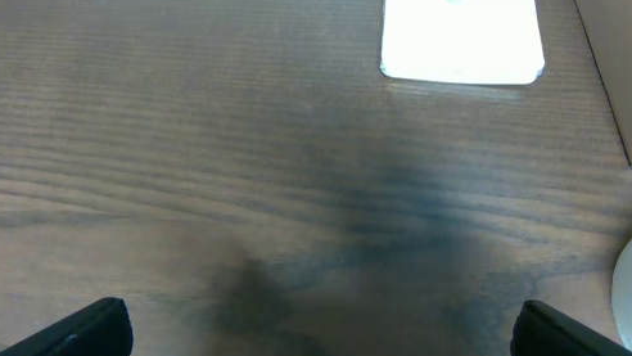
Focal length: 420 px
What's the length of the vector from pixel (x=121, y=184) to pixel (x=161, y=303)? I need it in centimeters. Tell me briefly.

Approximately 6.4 cm.

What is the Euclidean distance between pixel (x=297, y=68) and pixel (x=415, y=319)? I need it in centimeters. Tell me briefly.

Looks like 14.1 cm.

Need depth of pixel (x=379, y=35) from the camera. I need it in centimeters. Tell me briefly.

23.6 cm from the camera.

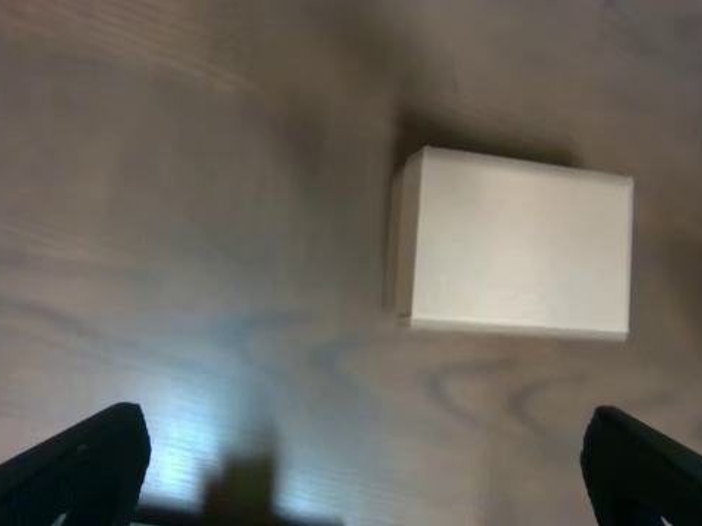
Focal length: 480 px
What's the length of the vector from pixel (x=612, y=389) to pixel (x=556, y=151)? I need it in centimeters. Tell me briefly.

Approximately 26.7 cm.

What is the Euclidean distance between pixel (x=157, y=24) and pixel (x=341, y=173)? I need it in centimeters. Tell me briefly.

Looks like 22.0 cm.

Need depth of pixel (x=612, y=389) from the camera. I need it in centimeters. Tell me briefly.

50.7 cm from the camera.

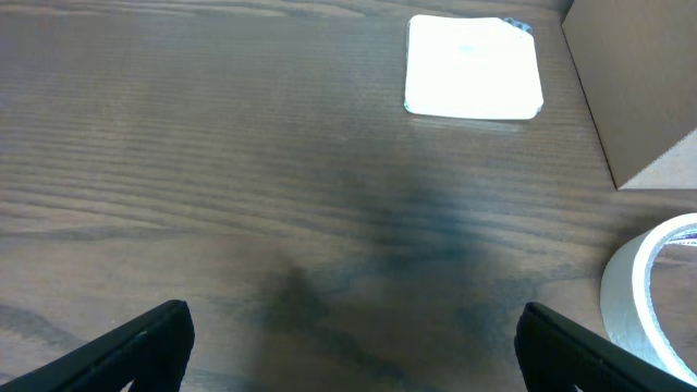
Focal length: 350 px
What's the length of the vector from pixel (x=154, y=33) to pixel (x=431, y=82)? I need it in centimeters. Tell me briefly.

Approximately 21.7 cm.

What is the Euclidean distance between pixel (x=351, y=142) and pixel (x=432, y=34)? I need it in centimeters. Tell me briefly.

Looks like 9.6 cm.

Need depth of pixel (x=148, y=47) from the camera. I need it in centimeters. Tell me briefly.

26.5 cm from the camera.

